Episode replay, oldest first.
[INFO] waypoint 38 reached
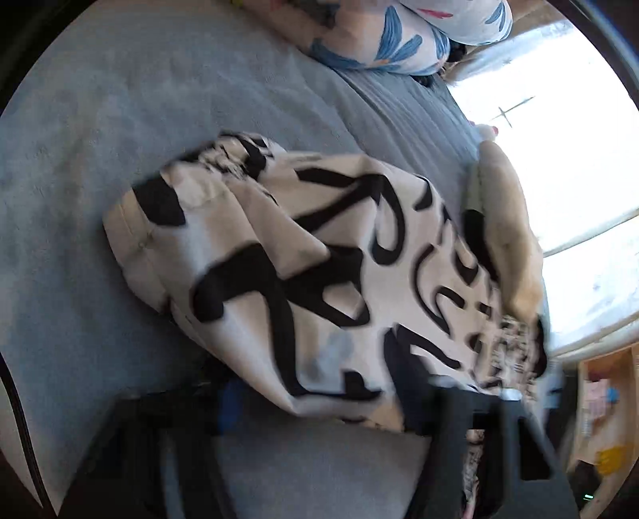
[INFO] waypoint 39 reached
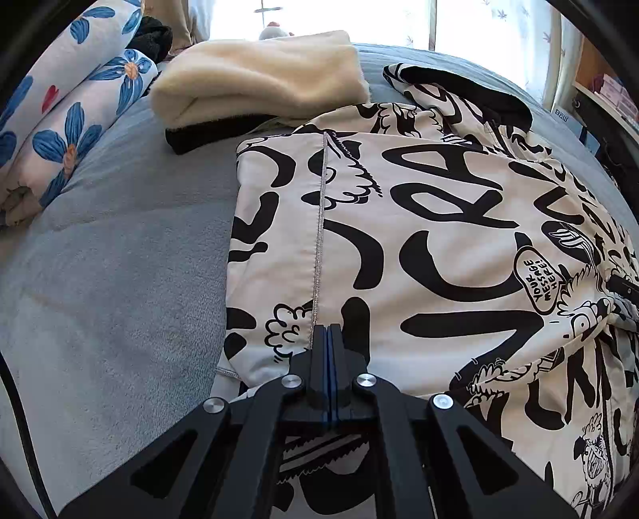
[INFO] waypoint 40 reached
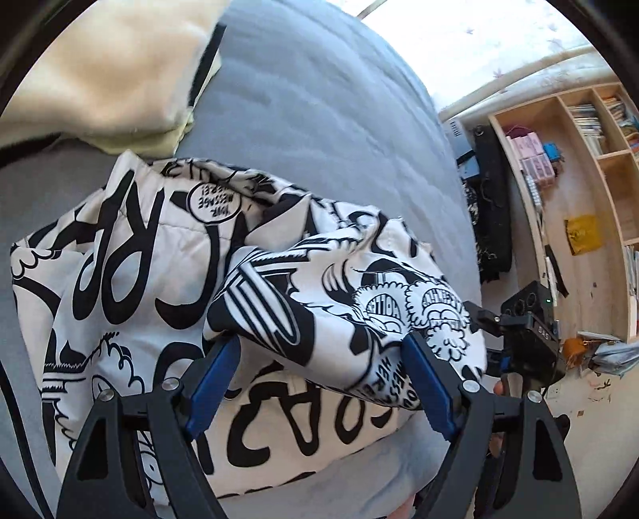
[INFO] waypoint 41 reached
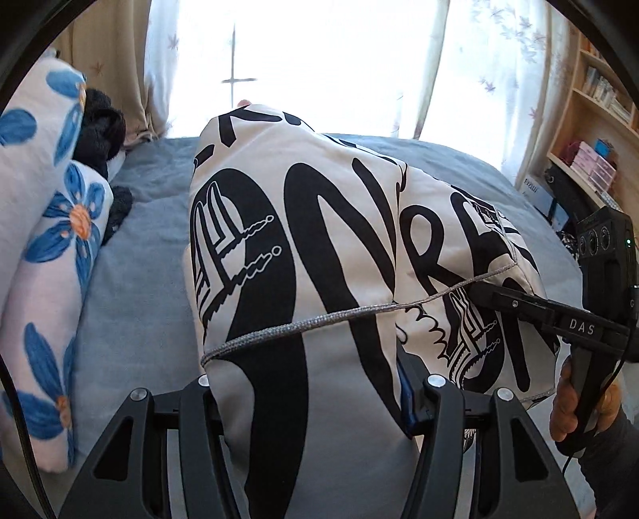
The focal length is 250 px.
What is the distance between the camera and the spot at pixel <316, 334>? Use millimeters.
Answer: 79
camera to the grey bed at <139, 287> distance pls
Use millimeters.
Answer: 329
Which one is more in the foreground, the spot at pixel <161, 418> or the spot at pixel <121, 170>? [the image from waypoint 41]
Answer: spot at pixel <161, 418>
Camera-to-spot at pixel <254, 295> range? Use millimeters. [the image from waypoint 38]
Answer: 83
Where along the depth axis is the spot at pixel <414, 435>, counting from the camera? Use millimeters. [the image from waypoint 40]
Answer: 313
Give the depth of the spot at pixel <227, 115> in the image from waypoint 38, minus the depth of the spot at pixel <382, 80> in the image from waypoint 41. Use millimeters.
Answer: -538
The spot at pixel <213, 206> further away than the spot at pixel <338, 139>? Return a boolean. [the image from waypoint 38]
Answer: false
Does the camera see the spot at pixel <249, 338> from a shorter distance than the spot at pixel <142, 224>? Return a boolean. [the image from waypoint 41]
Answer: true
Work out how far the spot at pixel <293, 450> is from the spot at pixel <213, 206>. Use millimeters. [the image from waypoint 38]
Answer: 117
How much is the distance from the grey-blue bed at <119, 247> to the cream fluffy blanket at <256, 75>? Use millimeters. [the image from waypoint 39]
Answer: 225
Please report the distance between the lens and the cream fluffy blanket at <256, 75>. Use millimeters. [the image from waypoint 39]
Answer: 201
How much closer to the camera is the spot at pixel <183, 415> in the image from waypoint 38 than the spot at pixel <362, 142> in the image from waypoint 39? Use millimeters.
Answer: 137
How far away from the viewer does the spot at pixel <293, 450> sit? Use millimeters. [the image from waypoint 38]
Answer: 98
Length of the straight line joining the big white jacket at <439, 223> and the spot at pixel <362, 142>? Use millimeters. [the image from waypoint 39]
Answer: 102
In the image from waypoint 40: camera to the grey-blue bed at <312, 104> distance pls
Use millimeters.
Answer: 284
